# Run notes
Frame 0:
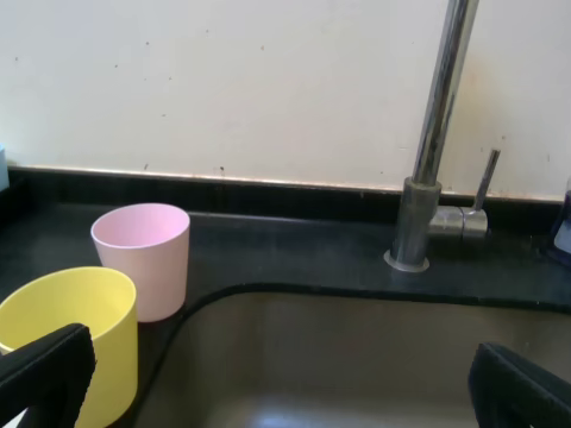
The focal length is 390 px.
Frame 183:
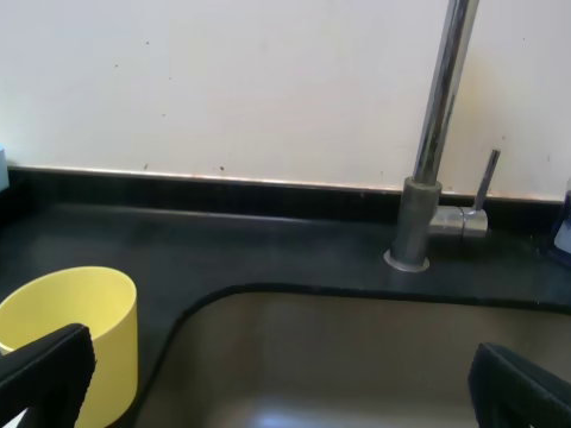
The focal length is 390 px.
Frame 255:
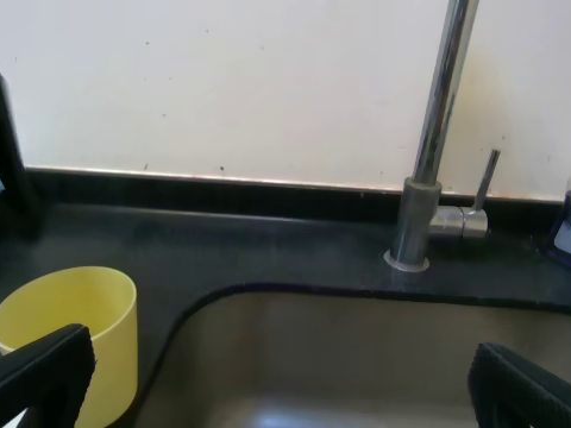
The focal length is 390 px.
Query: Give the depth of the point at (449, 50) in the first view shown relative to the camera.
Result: 0.337 metres
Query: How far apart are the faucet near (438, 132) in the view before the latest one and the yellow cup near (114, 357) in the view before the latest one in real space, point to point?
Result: 0.320 metres
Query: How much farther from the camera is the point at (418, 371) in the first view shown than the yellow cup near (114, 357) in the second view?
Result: 0.204 metres
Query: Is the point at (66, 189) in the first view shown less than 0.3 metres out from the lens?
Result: no
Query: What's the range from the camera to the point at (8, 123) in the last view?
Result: 0.177 metres
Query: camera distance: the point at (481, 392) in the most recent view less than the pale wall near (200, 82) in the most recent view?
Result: yes
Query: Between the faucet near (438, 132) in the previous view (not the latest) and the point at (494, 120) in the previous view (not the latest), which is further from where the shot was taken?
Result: the point at (494, 120) in the previous view (not the latest)
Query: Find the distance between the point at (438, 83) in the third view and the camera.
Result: 0.349 metres
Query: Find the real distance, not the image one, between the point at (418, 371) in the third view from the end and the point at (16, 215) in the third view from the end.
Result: 0.515 metres
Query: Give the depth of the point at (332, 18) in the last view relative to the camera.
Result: 0.418 metres
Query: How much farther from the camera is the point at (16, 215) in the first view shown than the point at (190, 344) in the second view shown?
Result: 0.130 metres
